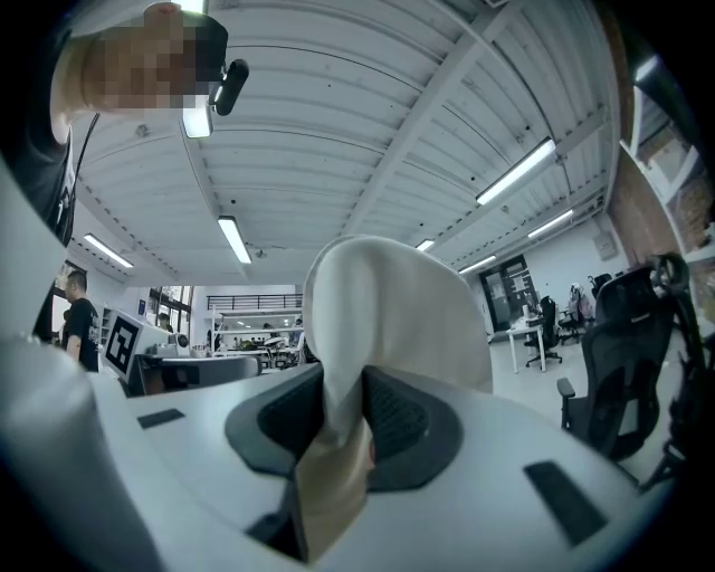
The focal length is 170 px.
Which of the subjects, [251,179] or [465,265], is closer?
[251,179]

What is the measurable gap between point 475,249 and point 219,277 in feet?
22.13

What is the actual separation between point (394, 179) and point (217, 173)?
2.05 metres

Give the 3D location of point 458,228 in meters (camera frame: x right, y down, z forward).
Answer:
(2.108, -1.119, 2.784)

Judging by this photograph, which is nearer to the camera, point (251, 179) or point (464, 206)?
point (251, 179)

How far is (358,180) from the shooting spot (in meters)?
1.82

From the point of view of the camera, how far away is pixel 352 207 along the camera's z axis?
2264mm

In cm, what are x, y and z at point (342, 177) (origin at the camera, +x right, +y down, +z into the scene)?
(-6.4, -127.5, 174.9)

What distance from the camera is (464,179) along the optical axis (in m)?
1.80

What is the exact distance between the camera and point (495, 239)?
138.59 inches

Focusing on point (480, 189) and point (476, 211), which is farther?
point (476, 211)

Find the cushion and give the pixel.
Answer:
(392, 307)

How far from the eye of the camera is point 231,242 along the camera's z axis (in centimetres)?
201.8

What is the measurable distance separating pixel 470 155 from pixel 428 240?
1406 millimetres

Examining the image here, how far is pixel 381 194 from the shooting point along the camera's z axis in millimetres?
2083

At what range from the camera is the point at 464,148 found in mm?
1358

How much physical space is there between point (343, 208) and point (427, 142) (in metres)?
1.34

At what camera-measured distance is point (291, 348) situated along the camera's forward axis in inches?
124.90
